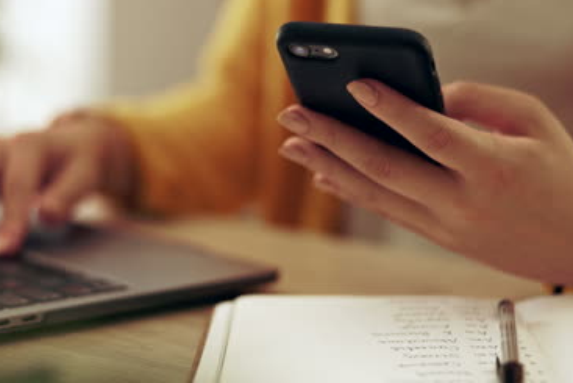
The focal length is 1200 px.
<question>Point column 405, row 63 nearer to the lens than point column 47, row 219?</question>
<answer>yes</answer>
<question>Now find how far point column 47, row 219 is from the black smartphone located at column 356, row 61. Use cm.</question>
<answer>34.4 centimeters</answer>
<question>From where this photo was taken, how far away is the black smartphone located at column 356, row 61? Use cm.</question>
<answer>57.5 centimeters</answer>
<question>So how far away from us is point column 528, row 69 in this picture? Use cm.</question>
<answer>87.4 centimeters</answer>
<question>Compute the depth of point column 97, row 149 in camera coordinates. Use cm.</question>
<answer>93.8 centimeters</answer>
